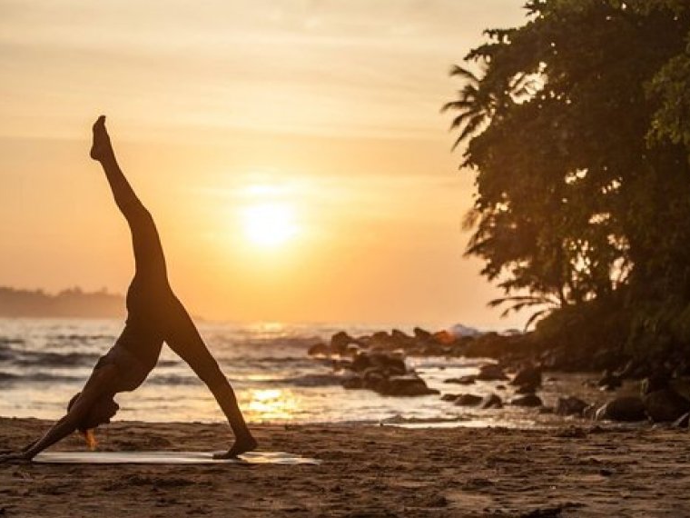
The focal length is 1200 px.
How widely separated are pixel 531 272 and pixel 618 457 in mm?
43690

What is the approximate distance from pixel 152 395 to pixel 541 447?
64.7 feet

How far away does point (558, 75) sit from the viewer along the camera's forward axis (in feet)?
87.7

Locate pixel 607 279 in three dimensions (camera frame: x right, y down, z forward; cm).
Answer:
(726, 56, 3305)

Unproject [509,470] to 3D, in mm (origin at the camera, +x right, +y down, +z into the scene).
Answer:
(1247, 1598, 9060)

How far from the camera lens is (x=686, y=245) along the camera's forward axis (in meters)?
26.8

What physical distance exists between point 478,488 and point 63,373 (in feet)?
123

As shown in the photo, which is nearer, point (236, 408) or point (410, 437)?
point (236, 408)

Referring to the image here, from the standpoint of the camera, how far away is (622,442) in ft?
36.9

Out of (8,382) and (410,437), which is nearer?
(410,437)

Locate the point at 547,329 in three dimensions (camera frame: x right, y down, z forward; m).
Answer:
(7.98, 2.77, 47.08)

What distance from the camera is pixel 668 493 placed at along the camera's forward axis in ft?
25.2

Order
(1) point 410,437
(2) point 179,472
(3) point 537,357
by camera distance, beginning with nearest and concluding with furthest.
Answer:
(2) point 179,472 < (1) point 410,437 < (3) point 537,357

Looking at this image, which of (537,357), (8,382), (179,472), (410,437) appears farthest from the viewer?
(537,357)

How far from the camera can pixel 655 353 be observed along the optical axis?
3239 centimetres

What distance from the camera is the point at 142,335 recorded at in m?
9.27

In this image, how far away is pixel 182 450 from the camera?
10.6 metres

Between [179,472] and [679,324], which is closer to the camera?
[179,472]

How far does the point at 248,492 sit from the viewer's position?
782 centimetres

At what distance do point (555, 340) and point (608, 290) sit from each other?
14.7ft

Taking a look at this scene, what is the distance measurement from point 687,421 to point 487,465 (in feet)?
23.5

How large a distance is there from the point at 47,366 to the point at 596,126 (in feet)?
98.4

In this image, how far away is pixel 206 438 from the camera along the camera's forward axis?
11808 mm
